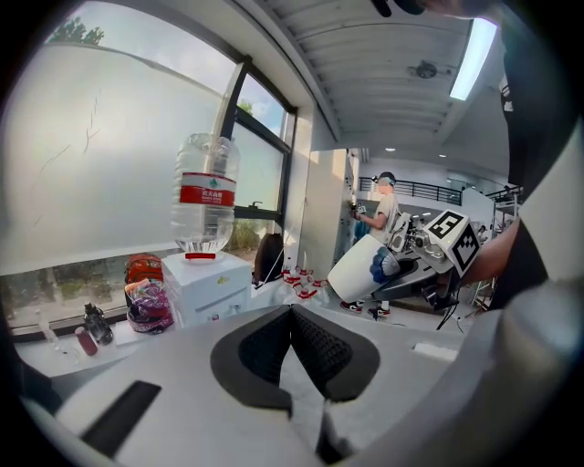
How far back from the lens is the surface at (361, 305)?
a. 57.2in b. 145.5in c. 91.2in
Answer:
a
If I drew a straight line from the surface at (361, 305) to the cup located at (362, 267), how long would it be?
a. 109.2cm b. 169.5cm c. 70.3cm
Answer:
b
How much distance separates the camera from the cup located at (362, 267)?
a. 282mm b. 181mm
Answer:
b
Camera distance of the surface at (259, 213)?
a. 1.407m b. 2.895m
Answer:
a
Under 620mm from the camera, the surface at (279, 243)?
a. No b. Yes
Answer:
a
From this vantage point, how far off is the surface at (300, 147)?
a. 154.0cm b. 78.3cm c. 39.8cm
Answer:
a
